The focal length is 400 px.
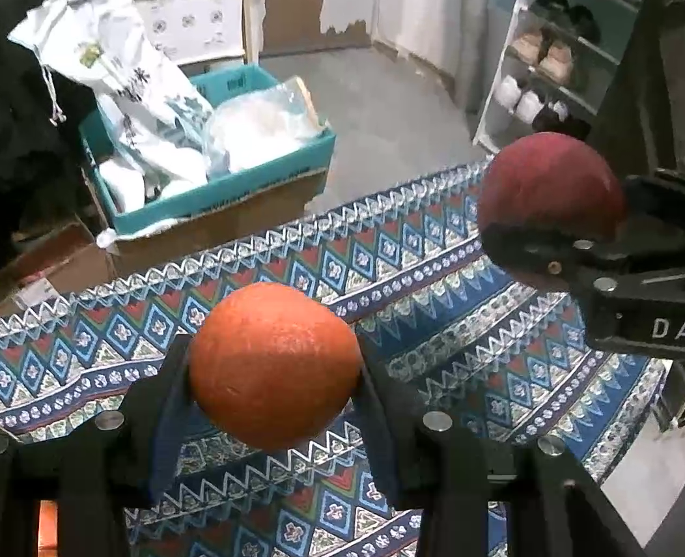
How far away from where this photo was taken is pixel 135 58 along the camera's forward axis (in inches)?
18.37

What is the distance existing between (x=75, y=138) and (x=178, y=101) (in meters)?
0.169

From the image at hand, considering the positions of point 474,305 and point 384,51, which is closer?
point 474,305

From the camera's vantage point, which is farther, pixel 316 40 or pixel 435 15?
pixel 316 40

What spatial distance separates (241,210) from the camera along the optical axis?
0.545 metres

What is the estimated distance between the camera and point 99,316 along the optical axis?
0.995 ft

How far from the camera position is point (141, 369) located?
0.295m

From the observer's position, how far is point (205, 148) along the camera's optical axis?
525 millimetres

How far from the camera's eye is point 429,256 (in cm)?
45.1

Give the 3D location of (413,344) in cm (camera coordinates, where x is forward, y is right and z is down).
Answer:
(38.6, 7.0, 6.5)

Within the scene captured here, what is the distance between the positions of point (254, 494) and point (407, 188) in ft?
1.243

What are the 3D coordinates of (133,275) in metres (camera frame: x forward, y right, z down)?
(0.339, -0.195, 0.000)

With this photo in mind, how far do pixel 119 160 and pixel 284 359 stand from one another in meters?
0.557

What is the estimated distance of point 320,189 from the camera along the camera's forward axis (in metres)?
0.653

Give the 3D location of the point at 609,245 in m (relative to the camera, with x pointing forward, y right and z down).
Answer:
(0.112, 0.091, -0.008)

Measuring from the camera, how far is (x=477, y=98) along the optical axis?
55.55 inches

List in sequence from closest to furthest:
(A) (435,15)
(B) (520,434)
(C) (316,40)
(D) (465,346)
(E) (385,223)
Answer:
(B) (520,434) → (D) (465,346) → (E) (385,223) → (A) (435,15) → (C) (316,40)

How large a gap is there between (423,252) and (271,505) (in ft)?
1.008

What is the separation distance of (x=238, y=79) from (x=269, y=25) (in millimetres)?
1015

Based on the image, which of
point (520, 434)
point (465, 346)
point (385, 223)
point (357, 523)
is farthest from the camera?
point (385, 223)

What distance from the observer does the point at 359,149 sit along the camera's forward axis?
1.179m

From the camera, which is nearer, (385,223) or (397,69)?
(385,223)

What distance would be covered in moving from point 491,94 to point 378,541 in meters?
1.267
